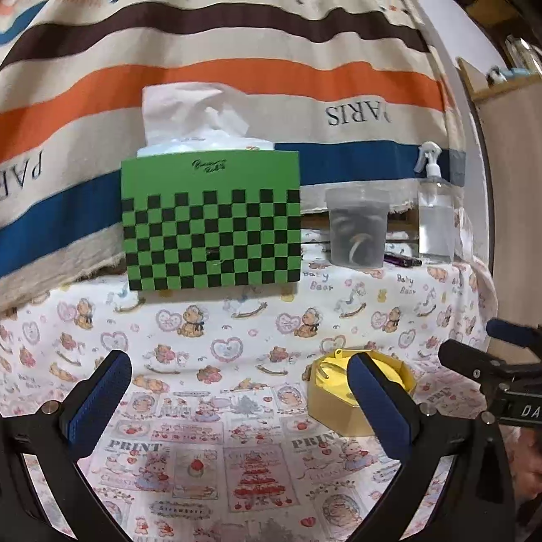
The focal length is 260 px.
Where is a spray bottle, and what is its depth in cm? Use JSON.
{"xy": [436, 232], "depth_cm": 33.3}
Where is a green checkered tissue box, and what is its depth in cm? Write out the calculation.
Pixel: (214, 217)
Opposite edges: (208, 151), (215, 286)
Apparent size = √((215 - 208)² + (286 - 151)²) = 135 px
Actual size ≈ 12.8 cm
Depth = focal length · actual size / apparent size = 260 · 12.8 / 135 = 24.7 cm
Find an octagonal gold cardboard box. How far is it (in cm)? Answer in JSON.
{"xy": [332, 409], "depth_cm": 21.0}
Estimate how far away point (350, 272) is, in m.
0.285
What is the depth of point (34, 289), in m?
0.243
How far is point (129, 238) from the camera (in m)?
0.227
